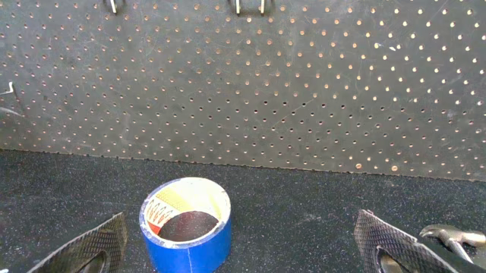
Operator: Does the end effector need a leftward or rightward shift to align with the hammer?
Robot: right
Operator: how much left or right till im lined up with the tape roll
Give it in cm.
Robot: left: 7 centimeters
Operator: What is the separation between the fingertips and the pegboard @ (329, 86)? Give it in cm.
Robot: 27 centimeters
Operator: How much more forward travel do the fingers need to be level with the hammer? Give it in cm.
Robot: 11 centimeters
